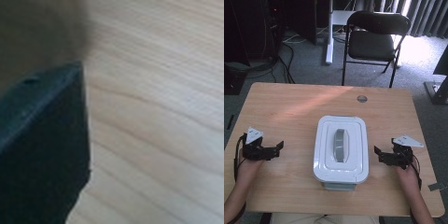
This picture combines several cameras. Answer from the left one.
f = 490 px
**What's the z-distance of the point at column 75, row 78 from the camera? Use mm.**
93 millimeters from the camera.

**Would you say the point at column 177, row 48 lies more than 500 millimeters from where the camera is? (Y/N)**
N

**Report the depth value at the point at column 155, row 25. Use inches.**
Approximately 8.1 inches.

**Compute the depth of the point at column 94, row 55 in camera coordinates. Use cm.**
The camera is 20.2 centimeters from the point at column 94, row 55.

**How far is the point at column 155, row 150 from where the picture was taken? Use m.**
About 0.168 meters from the camera.

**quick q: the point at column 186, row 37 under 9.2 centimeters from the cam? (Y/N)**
N

